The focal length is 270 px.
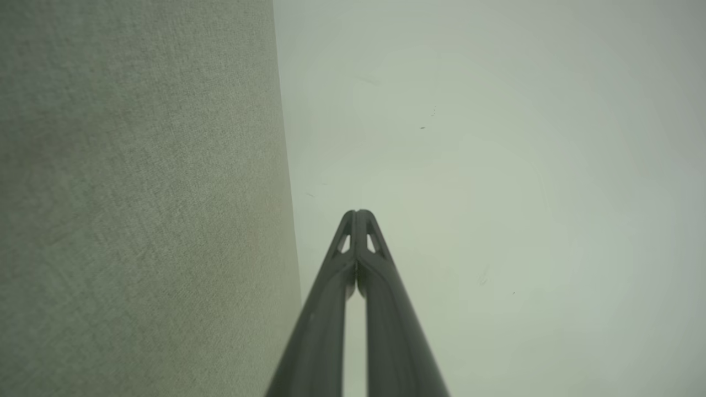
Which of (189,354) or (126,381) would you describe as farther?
(189,354)

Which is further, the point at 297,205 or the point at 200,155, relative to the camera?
the point at 297,205

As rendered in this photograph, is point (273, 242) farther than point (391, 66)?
No

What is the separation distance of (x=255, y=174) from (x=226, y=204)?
0.209 ft

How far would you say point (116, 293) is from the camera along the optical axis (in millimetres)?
130

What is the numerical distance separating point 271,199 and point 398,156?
1.082ft

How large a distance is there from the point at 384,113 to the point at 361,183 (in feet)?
0.523

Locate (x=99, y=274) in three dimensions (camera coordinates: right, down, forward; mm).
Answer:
(-120, 31, 120)

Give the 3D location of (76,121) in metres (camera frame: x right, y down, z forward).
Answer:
(-0.116, -0.037, 0.104)

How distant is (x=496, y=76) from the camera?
0.479 metres

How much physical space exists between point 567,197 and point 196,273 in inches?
27.09

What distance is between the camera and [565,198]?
1.845 feet

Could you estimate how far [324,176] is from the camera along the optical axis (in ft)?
1.958

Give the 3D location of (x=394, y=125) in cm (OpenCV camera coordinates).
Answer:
(8.2, -16.9, 53.3)

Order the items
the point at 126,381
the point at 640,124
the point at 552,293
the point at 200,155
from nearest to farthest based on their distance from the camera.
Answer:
the point at 126,381
the point at 200,155
the point at 640,124
the point at 552,293

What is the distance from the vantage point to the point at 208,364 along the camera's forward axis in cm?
21.2

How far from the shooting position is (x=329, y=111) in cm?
52.4

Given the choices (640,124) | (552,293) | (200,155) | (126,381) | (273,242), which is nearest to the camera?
(126,381)

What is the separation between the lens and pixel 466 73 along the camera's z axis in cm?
48.0

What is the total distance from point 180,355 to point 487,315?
772mm

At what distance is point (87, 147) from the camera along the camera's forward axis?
0.361ft

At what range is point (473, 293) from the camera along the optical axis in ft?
2.313

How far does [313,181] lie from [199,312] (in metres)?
0.432
